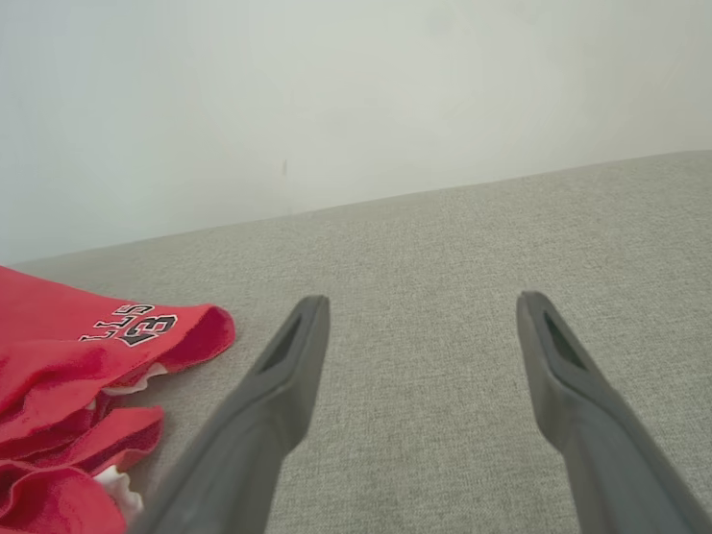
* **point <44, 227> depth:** 26.1 inches.
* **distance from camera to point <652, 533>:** 2.1 inches.
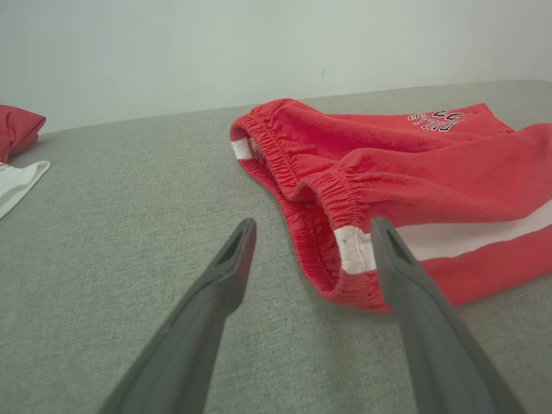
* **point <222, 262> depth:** 3.5 inches.
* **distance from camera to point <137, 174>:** 10.8 inches.
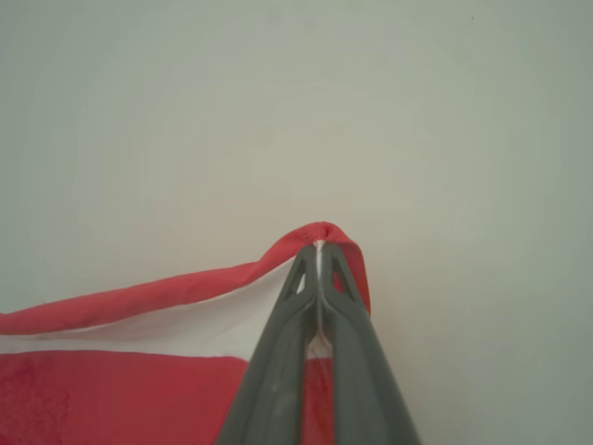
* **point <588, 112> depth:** 7.1 inches.
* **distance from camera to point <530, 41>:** 7.3 inches.
